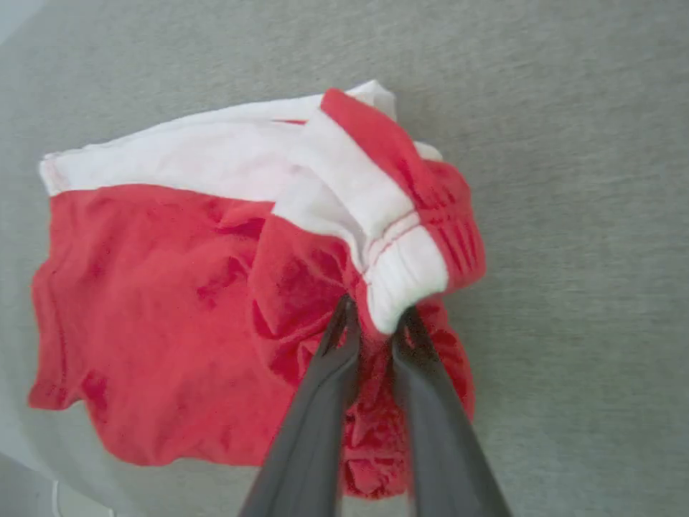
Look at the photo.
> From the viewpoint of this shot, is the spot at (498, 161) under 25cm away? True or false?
true
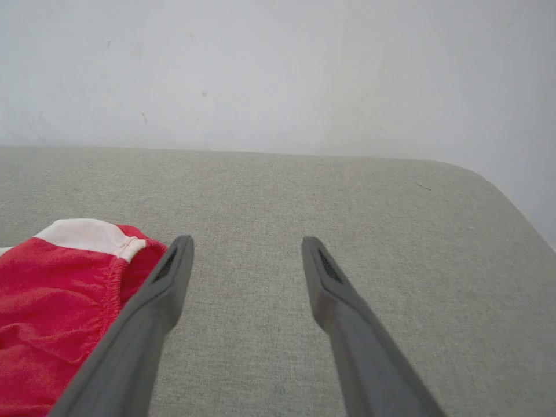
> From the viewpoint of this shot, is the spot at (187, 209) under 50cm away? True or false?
true
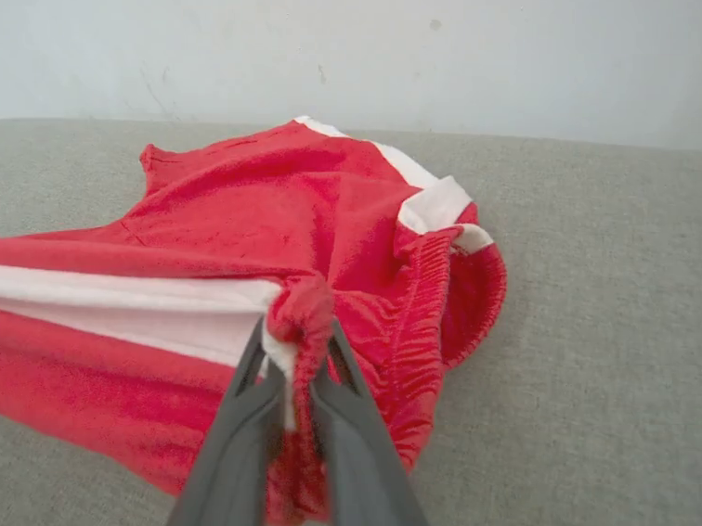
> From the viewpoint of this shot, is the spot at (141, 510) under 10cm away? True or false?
false
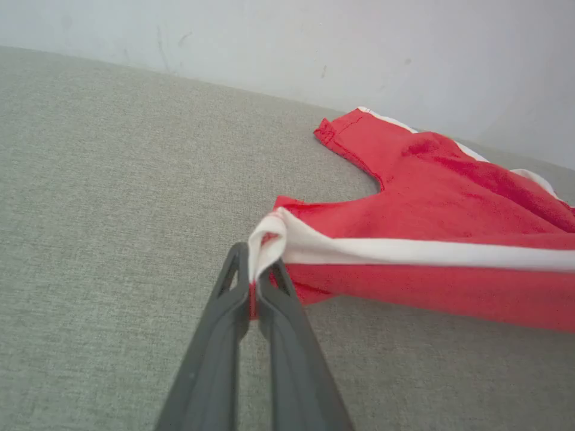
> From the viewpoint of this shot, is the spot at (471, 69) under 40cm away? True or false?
false
